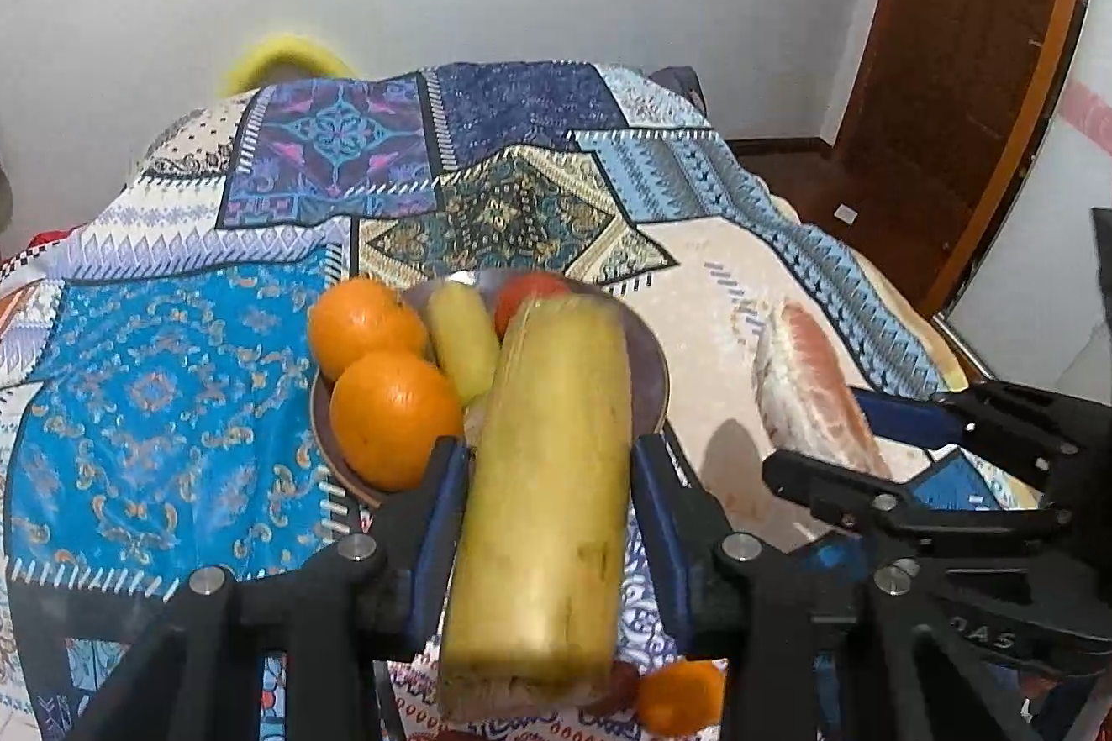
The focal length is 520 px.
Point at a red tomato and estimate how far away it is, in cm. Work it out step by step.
Pixel: (543, 281)
Edge pixels: (493, 317), (554, 276)
Span in the image = sqrt((554 - 493)**2 + (317 - 276)**2) = 73 px
Physical span ~ 4.1 cm
Depth = focal length * physical span / span in the image = 520 * 4.1 / 73 = 29.2 cm
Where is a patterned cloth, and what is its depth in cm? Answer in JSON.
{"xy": [128, 441], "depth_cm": 20.7}
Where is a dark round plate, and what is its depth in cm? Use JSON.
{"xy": [650, 384], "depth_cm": 27.2}
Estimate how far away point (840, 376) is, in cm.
17.5
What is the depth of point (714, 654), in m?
0.064
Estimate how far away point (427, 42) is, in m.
1.155
